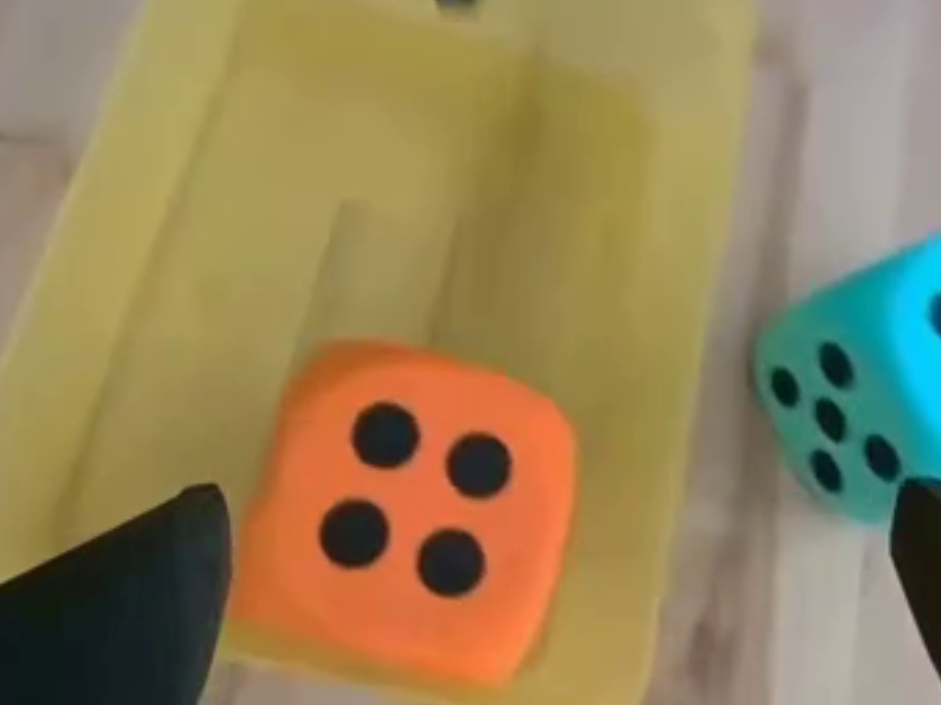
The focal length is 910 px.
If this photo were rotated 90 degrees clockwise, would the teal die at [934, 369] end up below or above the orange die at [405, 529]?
below
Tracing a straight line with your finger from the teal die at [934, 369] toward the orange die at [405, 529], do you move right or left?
left
